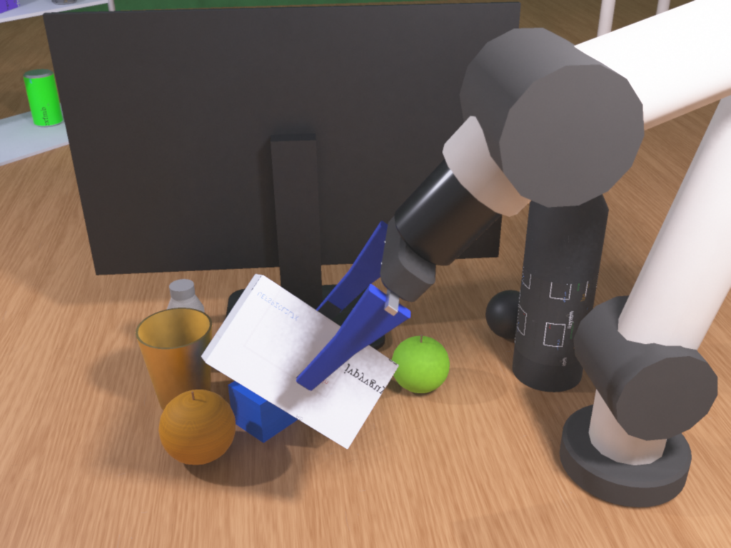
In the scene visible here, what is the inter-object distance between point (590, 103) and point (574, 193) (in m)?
0.065

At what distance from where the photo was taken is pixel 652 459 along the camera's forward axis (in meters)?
0.801

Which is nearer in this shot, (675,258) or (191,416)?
(675,258)

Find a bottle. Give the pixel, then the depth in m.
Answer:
(557,291), 0.891 m

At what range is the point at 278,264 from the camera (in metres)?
1.052

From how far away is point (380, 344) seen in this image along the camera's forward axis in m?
1.042

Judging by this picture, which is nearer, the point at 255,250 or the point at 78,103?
the point at 78,103

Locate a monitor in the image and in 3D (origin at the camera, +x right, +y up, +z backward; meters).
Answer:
(260, 130), at (-0.129, 0.177, -0.957)

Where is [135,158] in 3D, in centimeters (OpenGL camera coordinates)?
(-28.4, 14.3, -96.3)

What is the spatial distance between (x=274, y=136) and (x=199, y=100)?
0.098 m

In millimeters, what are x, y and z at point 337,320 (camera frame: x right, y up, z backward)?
(-39, -65, -1087)

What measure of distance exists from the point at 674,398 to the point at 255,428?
0.447 m

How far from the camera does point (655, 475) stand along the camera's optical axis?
0.787 m

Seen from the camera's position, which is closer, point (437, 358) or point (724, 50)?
point (724, 50)

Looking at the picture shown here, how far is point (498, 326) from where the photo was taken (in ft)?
3.387

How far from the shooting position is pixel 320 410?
717mm

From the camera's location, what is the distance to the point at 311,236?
100.5 cm

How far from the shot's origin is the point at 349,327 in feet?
2.074

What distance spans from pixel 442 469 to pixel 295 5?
2.661m
